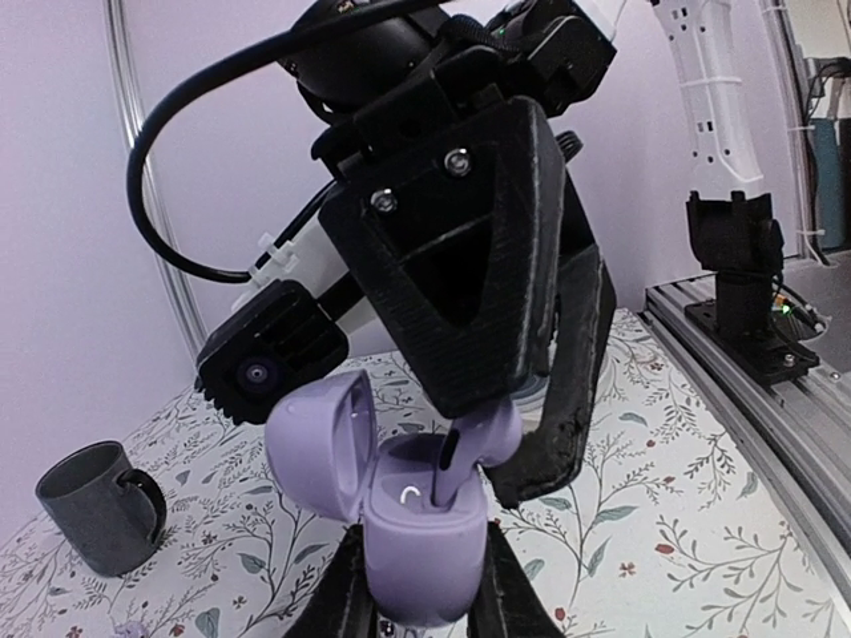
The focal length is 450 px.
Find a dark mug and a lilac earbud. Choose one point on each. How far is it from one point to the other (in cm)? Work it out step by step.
Dark mug: at (104, 504), depth ≈ 26.1 cm
Lilac earbud: at (486, 435), depth ≈ 7.4 cm
Difference across the image ≈ 27.7 cm
Depth difference = 26.1 - 7.4 = 18.7 cm
Distance = sqrt(difference across the image^2 + depth difference^2) = sqrt(27.7^2 + 18.7^2) = 33.4 cm
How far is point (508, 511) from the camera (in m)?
0.278
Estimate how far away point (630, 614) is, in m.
0.174
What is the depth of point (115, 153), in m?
0.599
